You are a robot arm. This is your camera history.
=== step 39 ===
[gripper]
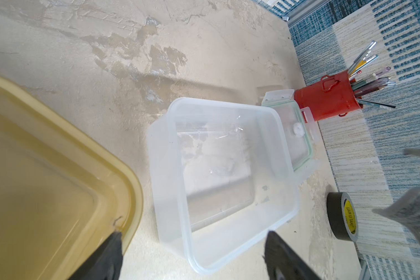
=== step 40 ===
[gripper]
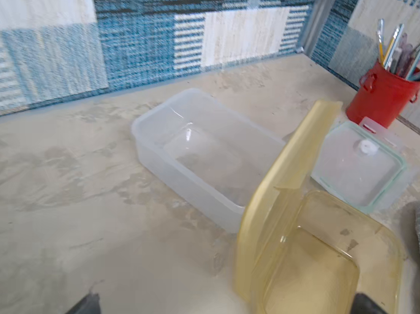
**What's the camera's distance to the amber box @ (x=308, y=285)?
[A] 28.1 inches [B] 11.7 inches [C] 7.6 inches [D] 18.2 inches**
B

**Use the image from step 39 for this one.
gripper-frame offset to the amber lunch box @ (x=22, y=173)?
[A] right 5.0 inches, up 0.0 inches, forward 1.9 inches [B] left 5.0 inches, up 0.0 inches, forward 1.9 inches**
B

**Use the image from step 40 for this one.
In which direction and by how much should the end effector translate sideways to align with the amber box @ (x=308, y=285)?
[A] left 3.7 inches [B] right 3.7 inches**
B

